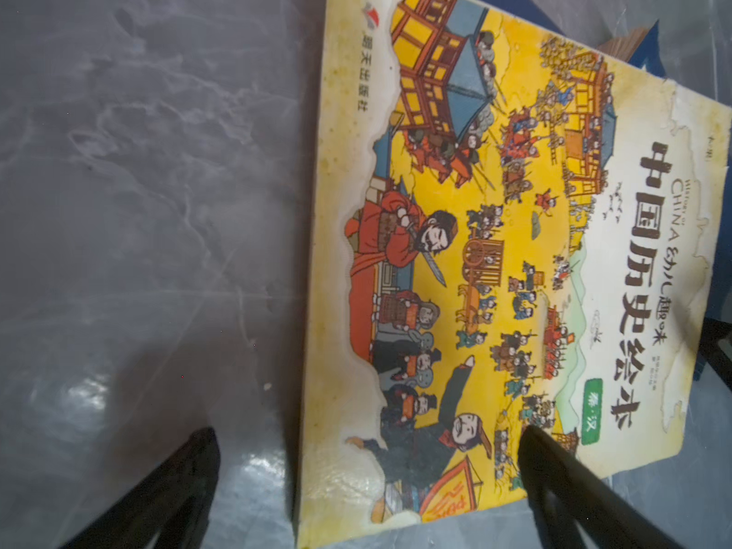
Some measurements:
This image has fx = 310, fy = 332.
<question>Give me the range from the camera to the surface at (388,388). I need it in cm. Leave out the unit.</question>
<answer>11.1</answer>
<question>Find the distance between the surface at (298,365) and the camera. I need it in cm. Leave out the unit.</question>
<answer>11.4</answer>
<question>Judge whether the surface at (199,212) lies more than 4 centimetres away from the camera.</question>
<answer>yep</answer>
<question>quick q: the surface at (664,150) farther from cam than the surface at (390,469)?</question>
<answer>yep</answer>
<question>I want to know how far the surface at (299,193) is from the surface at (390,469). I need it in cm. Leave out the unit.</question>
<answer>9.9</answer>
<question>Depth to the surface at (245,182), please. I need it in cm. Leave out the unit.</question>
<answer>10.4</answer>
<question>Along the viewing direction, how far away is the surface at (299,193) in cm? Leave out the unit.</question>
<answer>11.1</answer>
